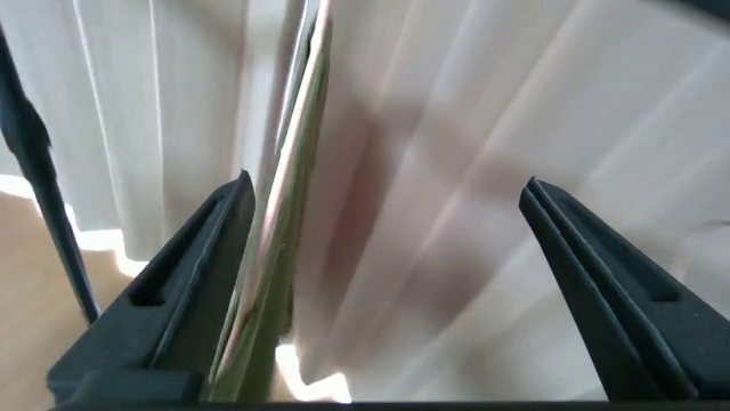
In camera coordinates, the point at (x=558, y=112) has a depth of 34.4 centimeters.
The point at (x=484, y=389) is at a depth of 70.2 centimeters.
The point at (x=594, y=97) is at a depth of 32.6 centimeters.
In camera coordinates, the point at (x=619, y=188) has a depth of 37.4 centimeters.
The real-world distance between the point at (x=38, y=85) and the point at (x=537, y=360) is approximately 86.7 centimeters.
